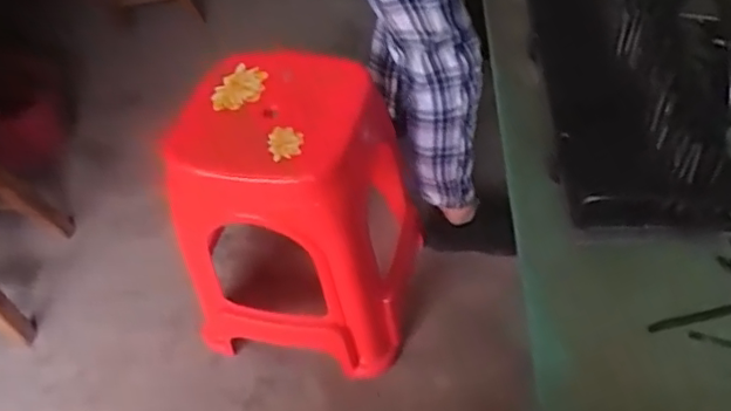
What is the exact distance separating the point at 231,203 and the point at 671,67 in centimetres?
66.4

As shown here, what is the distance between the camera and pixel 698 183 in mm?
633

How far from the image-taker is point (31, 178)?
60.33 inches

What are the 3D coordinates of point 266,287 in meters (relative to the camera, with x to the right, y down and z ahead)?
(-0.231, 0.192, 1.609)

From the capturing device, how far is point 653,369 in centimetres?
60.7

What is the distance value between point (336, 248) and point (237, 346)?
1.173ft

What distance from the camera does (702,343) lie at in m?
0.619

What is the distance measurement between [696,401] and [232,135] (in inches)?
32.04

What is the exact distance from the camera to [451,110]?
120.0 centimetres

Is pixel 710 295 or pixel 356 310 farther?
pixel 356 310

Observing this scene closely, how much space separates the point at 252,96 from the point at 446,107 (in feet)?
1.102

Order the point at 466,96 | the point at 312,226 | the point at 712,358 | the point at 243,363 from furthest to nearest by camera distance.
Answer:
the point at 243,363, the point at 466,96, the point at 312,226, the point at 712,358

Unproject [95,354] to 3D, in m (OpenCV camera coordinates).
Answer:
(-0.550, 0.303, 1.402)

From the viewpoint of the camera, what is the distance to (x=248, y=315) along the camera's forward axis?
1.251 m

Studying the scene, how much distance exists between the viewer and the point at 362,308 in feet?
4.043

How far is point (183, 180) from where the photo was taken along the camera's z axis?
1.103m

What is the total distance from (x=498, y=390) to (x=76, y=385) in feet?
2.657

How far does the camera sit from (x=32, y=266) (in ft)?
5.225

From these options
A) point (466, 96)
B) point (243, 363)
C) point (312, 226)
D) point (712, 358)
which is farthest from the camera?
point (243, 363)

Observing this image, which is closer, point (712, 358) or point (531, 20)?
point (712, 358)

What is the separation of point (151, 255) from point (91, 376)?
0.293 m

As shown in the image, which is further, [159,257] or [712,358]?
[159,257]

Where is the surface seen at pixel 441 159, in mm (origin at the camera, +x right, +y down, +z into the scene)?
(140, -85, 1276)
